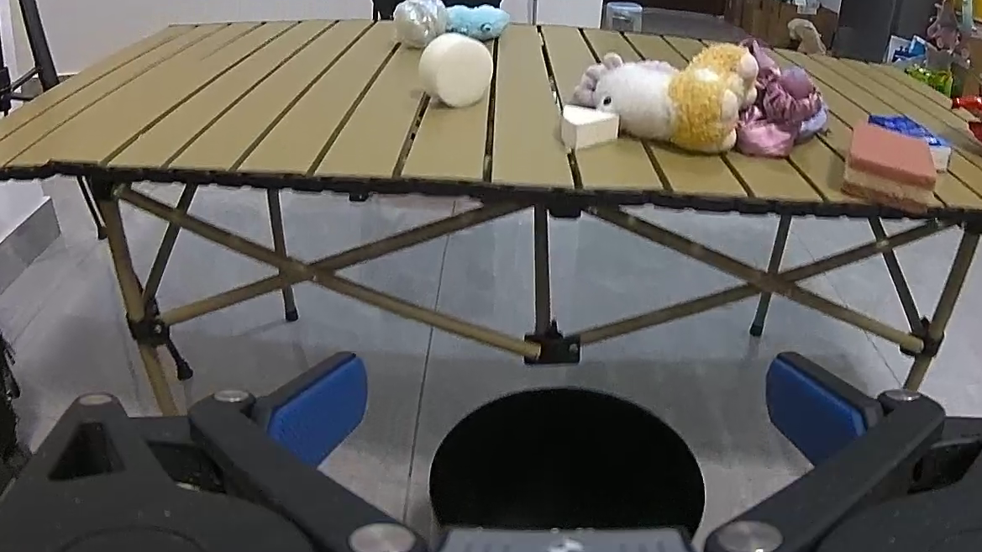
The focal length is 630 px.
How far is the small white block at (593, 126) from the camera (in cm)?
50.2
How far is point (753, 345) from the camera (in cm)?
106.1
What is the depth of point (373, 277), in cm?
114.7
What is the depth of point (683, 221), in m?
1.464
